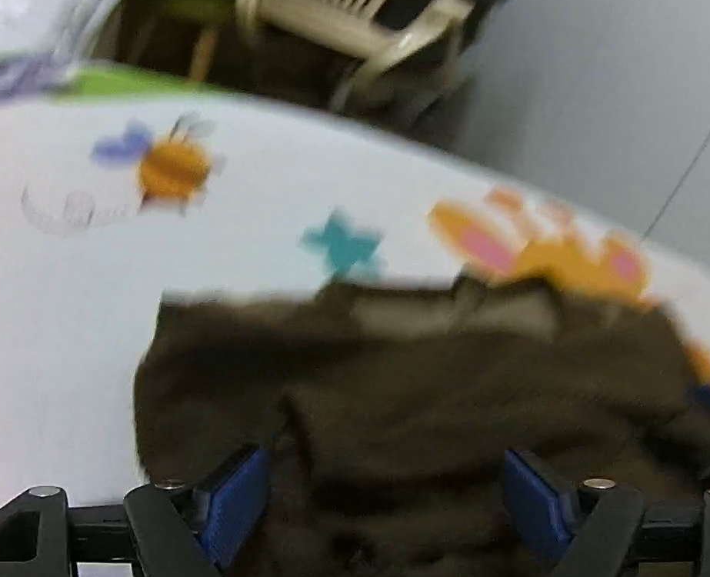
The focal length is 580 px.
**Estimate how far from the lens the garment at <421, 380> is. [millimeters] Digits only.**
199

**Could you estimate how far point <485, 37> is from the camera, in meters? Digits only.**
1.447

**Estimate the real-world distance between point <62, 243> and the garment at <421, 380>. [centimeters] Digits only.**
16.7

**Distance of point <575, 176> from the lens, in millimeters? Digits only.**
1141

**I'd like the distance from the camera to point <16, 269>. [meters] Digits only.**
0.215

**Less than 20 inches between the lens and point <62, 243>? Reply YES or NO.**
YES.

